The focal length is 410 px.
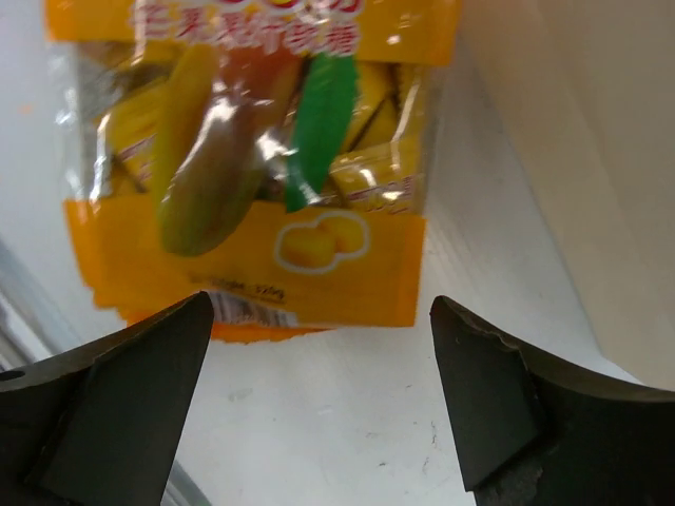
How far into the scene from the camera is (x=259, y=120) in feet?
0.462

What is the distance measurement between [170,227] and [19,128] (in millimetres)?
117

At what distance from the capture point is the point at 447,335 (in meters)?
0.131

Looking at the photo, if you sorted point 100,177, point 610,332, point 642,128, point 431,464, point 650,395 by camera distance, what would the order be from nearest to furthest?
point 650,395
point 642,128
point 100,177
point 610,332
point 431,464

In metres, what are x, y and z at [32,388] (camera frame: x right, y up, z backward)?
(-0.048, -0.020, -0.065)

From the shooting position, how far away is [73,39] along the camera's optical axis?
12.6 cm

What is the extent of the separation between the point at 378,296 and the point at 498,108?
11.2 cm

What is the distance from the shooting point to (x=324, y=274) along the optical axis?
0.155 meters

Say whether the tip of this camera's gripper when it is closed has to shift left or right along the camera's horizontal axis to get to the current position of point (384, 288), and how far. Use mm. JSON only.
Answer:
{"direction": "right", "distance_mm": 24}

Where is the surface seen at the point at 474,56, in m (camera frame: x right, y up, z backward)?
(0.063, 0.094, -0.190)

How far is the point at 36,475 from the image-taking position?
67 millimetres

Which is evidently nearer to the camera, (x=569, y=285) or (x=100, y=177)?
(x=100, y=177)

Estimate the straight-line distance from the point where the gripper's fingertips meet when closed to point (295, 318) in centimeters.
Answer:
2.2

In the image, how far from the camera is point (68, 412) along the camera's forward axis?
7.2cm

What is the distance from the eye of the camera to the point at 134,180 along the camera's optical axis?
14.2 cm

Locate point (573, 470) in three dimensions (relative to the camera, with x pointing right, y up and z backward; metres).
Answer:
(0.037, -0.033, -0.063)

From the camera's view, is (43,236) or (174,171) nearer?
(174,171)

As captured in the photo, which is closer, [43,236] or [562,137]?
[562,137]

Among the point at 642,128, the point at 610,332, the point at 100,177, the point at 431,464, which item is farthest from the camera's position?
the point at 431,464

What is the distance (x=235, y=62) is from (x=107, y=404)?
108 millimetres

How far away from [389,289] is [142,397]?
0.296 feet

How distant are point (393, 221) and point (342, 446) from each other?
0.514 feet

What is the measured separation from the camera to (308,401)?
23.5 cm

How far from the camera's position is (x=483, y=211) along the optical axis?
20.8 cm

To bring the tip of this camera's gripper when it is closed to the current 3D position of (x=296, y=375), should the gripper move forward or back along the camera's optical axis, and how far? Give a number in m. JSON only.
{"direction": "forward", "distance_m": 0.081}

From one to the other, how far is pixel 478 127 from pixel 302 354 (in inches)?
5.84

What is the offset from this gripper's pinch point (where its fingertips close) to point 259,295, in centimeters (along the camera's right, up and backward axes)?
(-2.4, 0.2, -1.2)
